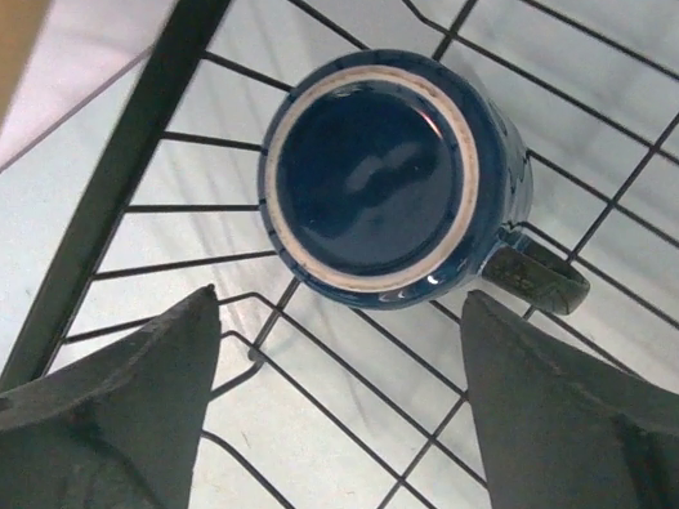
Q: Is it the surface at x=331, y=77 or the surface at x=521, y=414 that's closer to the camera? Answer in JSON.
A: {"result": "surface at x=521, y=414"}
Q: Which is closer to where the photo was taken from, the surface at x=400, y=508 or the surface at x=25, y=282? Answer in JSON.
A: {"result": "surface at x=400, y=508"}
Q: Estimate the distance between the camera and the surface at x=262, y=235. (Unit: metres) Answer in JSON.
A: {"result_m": 0.314}
